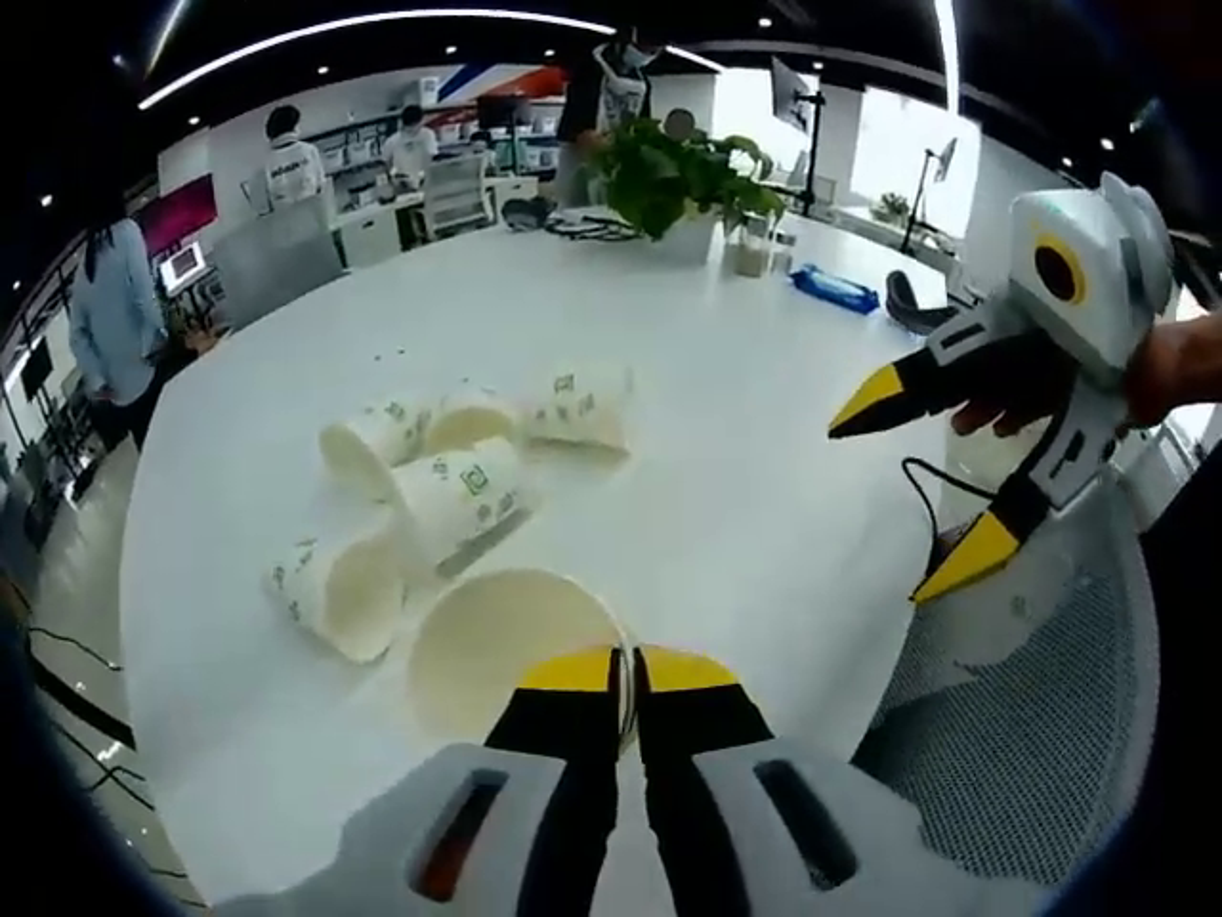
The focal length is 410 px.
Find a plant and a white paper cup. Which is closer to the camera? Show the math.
Plant: at (663, 180), depth: about 58.1 cm
White paper cup: at (579, 409), depth: about 29.8 cm
Depths: 29.8 < 58.1
Closer to the camera: white paper cup
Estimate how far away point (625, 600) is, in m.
0.24
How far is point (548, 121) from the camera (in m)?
3.90
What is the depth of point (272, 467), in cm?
30.7
